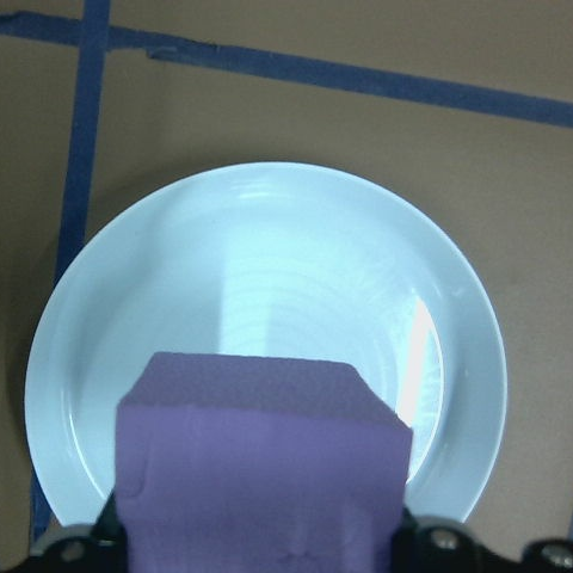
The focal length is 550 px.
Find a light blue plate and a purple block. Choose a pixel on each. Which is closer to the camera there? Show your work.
Light blue plate: pixel (273, 264), depth ≈ 22.6 cm
Purple block: pixel (262, 472), depth ≈ 11.7 cm
Comparison: 11.7 < 22.6
Closer to the camera: purple block
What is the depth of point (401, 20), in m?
0.216
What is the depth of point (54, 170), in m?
0.218
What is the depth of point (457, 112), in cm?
22.3
